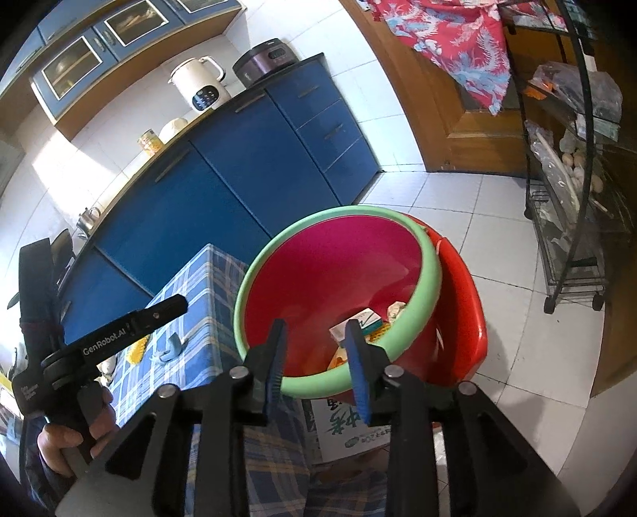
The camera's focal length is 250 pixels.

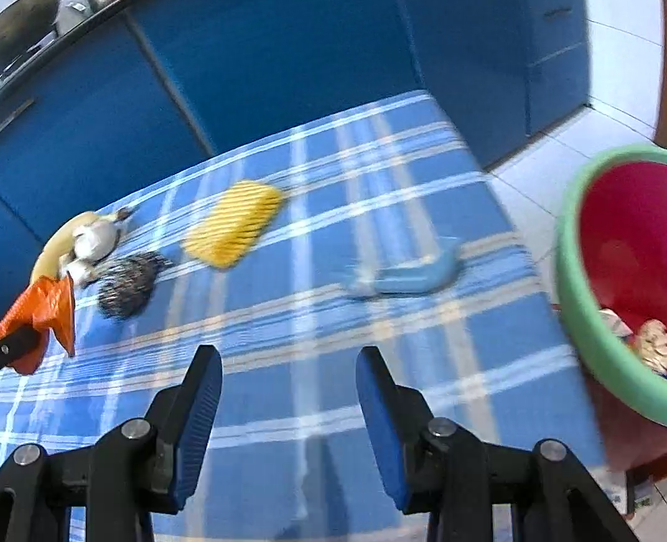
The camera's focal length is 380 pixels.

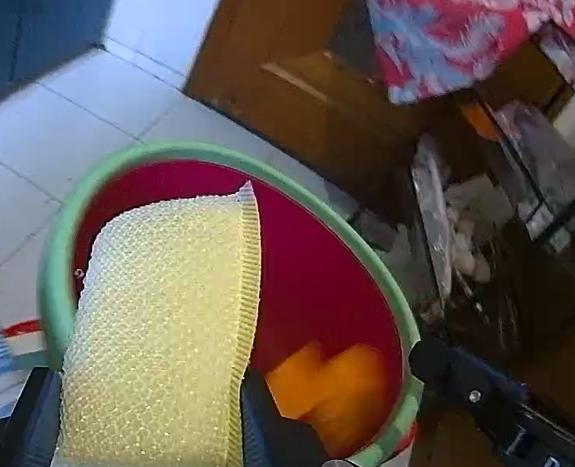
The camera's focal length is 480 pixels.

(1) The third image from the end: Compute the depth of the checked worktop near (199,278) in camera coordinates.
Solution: About 388 mm.
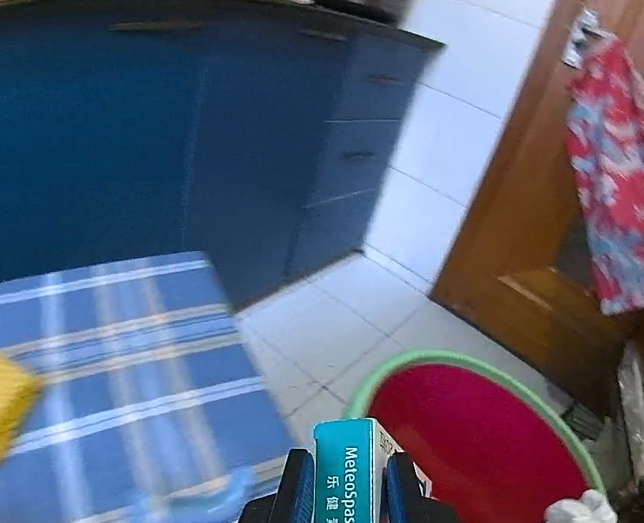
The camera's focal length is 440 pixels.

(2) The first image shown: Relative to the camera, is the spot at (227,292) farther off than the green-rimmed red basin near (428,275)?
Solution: Yes.
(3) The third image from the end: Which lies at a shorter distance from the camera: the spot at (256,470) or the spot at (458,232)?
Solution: The spot at (256,470).
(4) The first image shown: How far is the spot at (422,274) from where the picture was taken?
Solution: About 188 mm.
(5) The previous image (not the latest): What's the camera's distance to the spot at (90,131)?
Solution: About 1059 mm.
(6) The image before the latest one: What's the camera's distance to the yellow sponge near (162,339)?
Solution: About 119 mm.
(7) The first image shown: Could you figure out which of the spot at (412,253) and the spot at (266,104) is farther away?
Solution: The spot at (266,104).
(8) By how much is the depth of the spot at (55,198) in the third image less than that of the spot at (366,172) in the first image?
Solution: 372 mm.
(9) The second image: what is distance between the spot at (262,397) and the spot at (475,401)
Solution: About 116 mm.
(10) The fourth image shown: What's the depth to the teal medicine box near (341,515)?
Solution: About 93 mm.
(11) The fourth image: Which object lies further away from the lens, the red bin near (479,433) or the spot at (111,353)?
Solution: The red bin near (479,433).
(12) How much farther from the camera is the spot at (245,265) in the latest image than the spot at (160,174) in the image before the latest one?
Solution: 763 mm.
